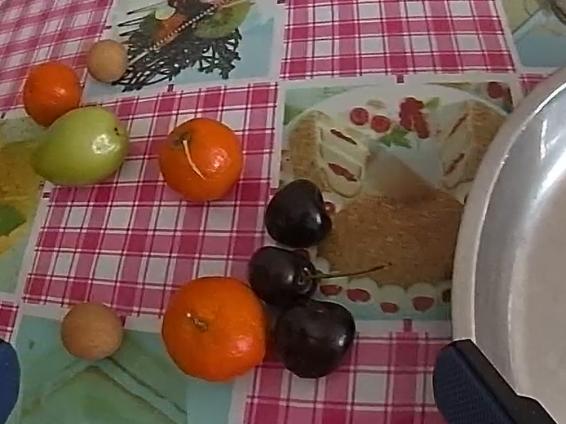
Scanning the image from right to left, is the brown round fruit at (92,327) passed before the tangerine at (214,320)?
no
Suppose someone mistakenly exchanged the positions of the green fruit at (83,147) and the tangerine at (214,320). Would the green fruit at (83,147) end up on the right or left of the tangerine at (214,320) from this camera's view?
right
